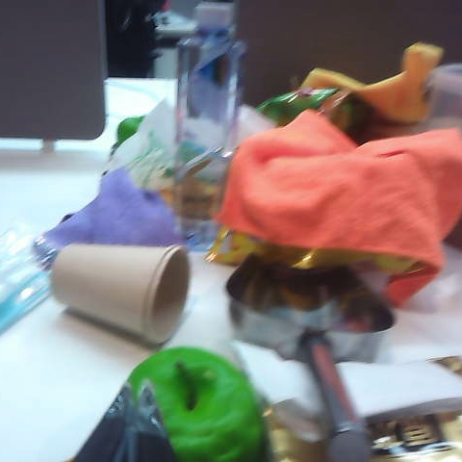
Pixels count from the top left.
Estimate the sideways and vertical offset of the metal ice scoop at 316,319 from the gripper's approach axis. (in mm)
107 millimetres to the right / 117 millimetres down
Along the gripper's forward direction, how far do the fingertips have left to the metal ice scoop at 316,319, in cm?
18.9 centimetres
